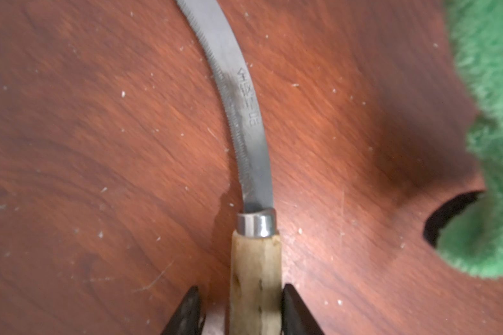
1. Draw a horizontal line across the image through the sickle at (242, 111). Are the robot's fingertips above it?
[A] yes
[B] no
[B]
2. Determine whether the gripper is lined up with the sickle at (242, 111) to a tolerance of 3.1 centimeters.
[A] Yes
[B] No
[B]
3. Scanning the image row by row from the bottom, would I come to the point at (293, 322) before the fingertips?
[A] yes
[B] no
[A]
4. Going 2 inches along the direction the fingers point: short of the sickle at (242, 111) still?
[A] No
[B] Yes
[A]
